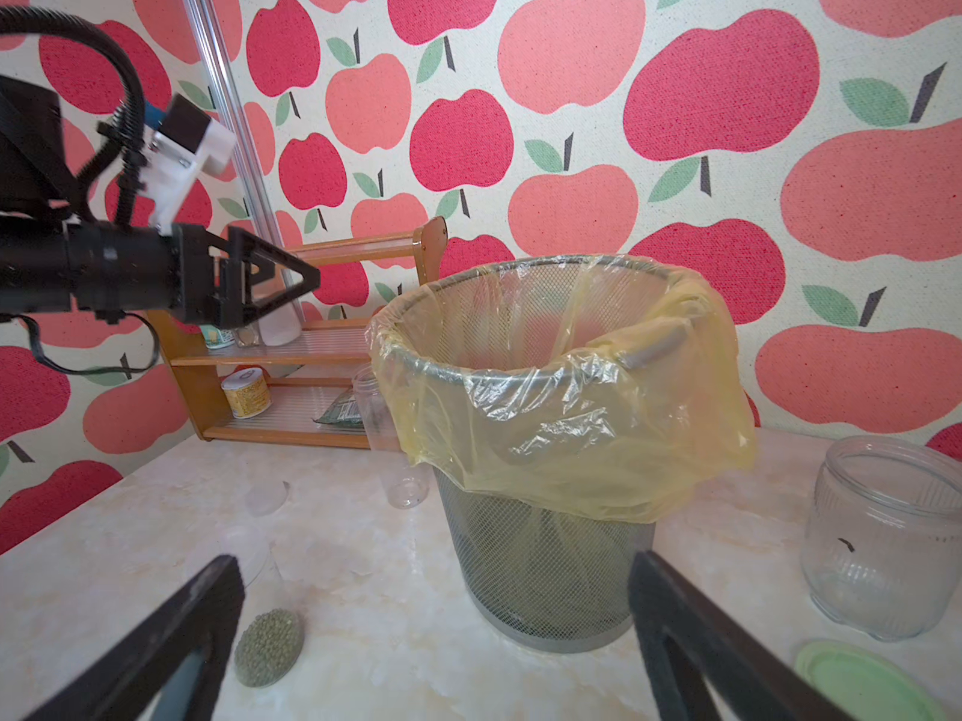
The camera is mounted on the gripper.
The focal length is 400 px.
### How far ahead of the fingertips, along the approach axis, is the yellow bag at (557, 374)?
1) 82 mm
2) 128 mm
2) 128 mm

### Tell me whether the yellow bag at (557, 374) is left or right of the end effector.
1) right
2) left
1) right

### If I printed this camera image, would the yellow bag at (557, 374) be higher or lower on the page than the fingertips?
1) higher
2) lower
1) higher

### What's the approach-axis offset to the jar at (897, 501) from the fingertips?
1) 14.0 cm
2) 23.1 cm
1) 14.0 cm

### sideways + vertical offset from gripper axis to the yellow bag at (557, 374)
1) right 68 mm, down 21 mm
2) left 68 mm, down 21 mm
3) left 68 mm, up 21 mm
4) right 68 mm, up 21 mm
1) right 68 mm, down 21 mm

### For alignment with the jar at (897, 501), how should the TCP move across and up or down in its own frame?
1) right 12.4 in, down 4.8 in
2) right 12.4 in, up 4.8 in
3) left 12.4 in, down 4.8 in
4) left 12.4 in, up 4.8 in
1) right 12.4 in, down 4.8 in

